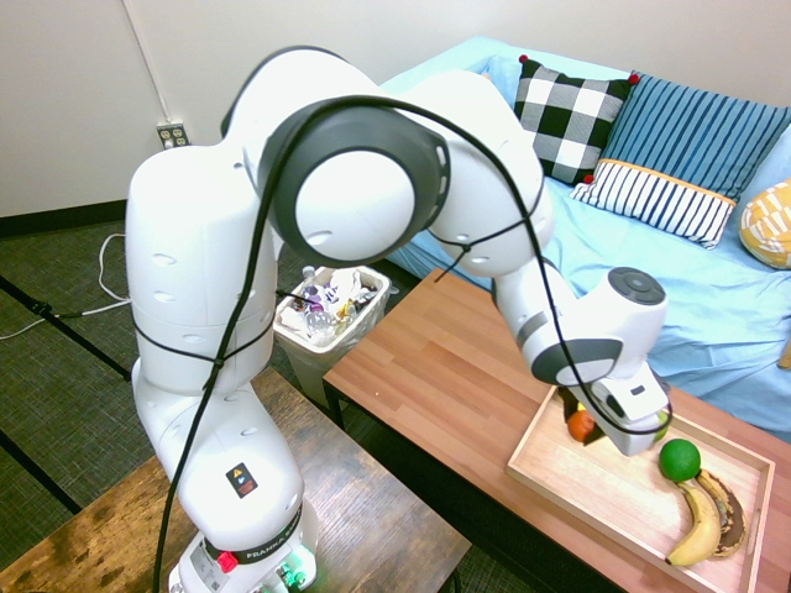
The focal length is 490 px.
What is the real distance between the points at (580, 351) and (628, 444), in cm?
19.4
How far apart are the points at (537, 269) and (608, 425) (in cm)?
25.6
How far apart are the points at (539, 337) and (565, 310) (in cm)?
4.5
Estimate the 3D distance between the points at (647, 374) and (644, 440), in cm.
9.1
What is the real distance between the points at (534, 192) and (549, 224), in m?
0.031
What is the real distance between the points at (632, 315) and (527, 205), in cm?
24.0
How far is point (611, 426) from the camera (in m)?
0.696
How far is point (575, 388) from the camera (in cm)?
75.9
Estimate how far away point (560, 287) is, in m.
0.632
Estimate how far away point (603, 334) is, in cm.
57.6
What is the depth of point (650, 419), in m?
0.650
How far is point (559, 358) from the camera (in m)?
0.572
